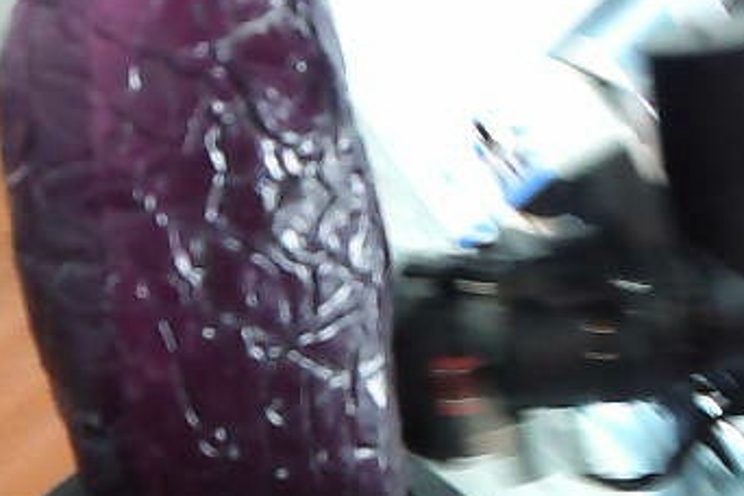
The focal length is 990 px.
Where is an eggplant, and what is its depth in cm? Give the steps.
Pixel: (201, 244)
Opposite edges: (55, 394), (388, 320)
Size in the image = sqrt((388 - 55)**2 + (394 - 320)**2) = 341 px
Actual size ~ 3.4 cm
Depth = focal length * actual size / size in the image = 990 * 3.4 / 341 = 9.9 cm
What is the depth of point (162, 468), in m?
0.095
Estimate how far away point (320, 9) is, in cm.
9.4
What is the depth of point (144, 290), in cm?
9.1
